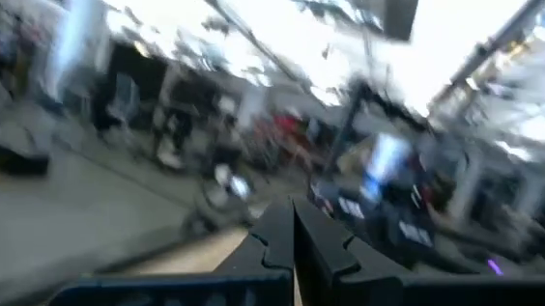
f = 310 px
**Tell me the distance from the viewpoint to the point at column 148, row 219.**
That's 91.5 inches.

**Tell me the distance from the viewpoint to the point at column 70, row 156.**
That's 112.7 inches.

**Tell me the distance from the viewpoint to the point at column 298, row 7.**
That's 143.6 inches.

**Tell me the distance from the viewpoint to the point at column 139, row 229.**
That's 85.5 inches.

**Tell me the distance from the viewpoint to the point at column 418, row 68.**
That's 142.0 inches.

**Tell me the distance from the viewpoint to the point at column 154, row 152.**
That's 139.1 inches.

